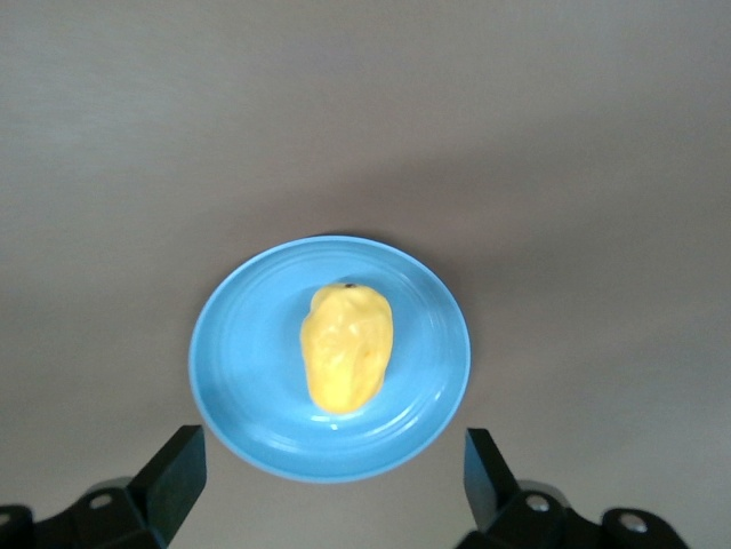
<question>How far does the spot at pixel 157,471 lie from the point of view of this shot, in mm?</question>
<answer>119</answer>
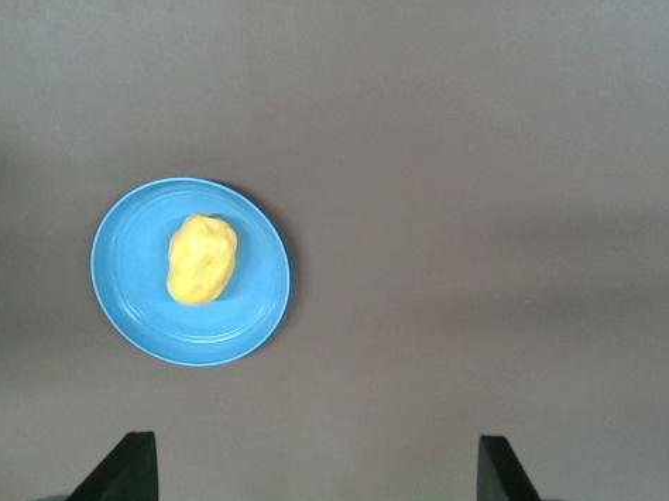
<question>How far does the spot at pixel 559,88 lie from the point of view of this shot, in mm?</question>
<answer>506</answer>
